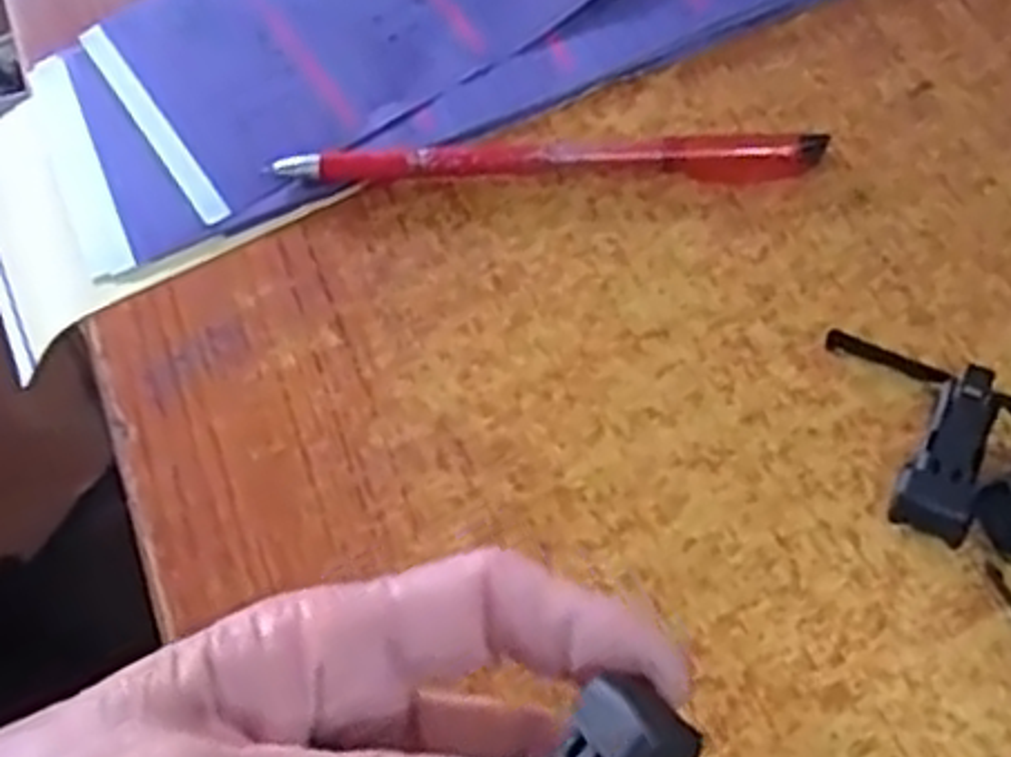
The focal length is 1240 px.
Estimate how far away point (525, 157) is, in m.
0.398
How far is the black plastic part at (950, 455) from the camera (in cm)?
33.9
